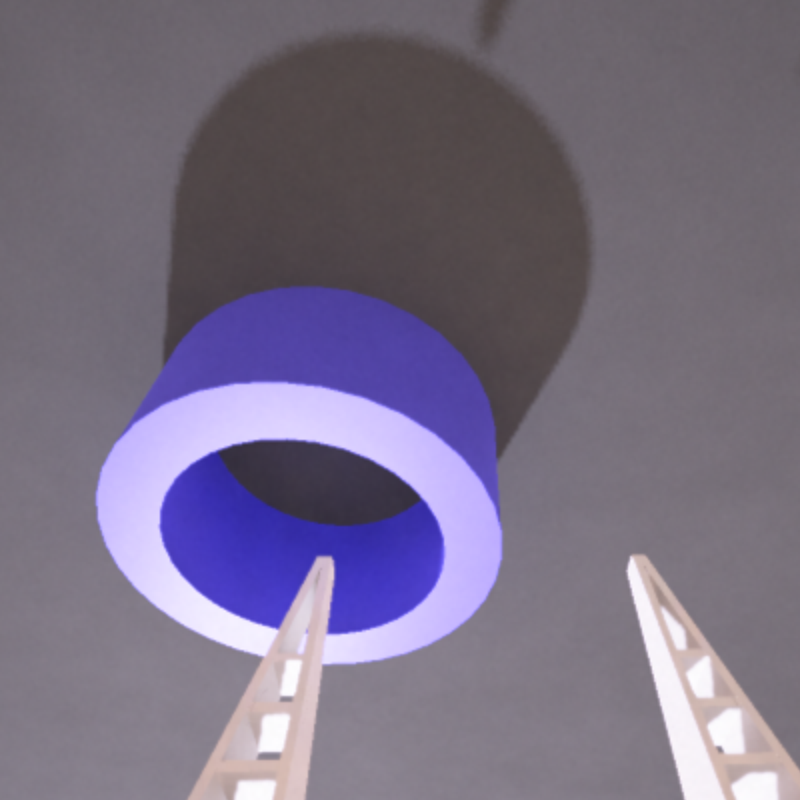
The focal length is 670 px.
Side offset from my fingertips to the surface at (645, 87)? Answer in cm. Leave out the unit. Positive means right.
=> 4
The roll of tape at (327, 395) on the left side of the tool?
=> Yes
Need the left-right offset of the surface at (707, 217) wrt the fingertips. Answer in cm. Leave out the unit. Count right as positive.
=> 6
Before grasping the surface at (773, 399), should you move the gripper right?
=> Yes
